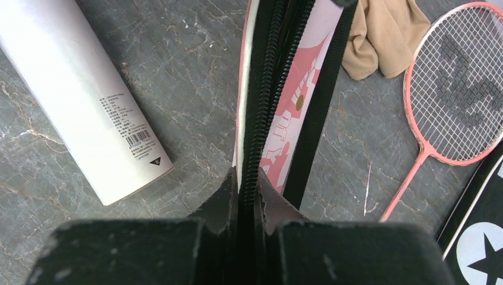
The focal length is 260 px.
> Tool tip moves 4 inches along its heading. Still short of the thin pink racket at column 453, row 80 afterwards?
yep
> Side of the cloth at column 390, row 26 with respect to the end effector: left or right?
right
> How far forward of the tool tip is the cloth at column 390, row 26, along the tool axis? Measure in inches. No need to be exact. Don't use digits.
eight inches
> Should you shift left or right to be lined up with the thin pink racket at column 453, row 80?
right
